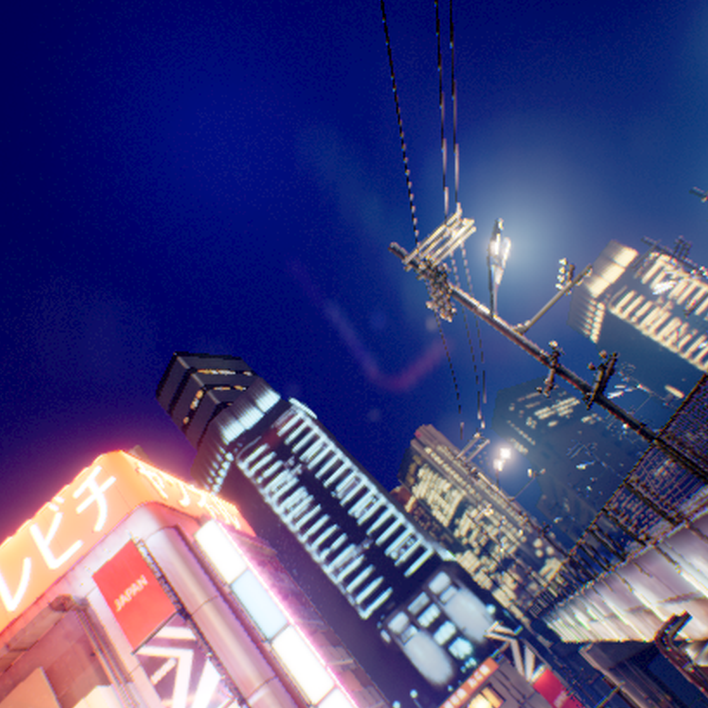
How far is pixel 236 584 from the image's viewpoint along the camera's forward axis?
85.6ft

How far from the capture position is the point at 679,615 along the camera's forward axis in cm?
1381

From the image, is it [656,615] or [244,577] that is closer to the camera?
[656,615]

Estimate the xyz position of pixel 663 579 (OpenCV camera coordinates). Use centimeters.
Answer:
(754, 559, 1323)

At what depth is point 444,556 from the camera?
7269 cm

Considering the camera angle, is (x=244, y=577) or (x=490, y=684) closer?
(x=244, y=577)

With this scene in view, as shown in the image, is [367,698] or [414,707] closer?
[367,698]

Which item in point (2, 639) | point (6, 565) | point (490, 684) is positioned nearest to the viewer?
point (2, 639)

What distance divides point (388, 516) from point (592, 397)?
7013 cm

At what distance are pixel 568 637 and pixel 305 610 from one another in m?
20.9

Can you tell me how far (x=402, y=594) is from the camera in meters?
71.6

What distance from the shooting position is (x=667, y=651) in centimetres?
1426

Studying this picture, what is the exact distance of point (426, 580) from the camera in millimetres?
71690

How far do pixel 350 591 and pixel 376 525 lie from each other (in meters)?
9.63

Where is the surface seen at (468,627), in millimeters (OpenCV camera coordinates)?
(14507, 35359, 67916)

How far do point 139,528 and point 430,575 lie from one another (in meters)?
54.1

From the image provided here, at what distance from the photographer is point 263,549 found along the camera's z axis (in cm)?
3792

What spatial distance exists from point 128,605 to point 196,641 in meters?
3.93

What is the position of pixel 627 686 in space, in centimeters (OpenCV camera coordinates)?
(1551, 1909, 3017)

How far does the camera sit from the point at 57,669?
24434mm

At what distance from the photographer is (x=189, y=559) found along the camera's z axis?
25.9m

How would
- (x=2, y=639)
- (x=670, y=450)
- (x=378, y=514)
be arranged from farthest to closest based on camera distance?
(x=378, y=514) → (x=2, y=639) → (x=670, y=450)

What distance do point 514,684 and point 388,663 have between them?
31751 mm
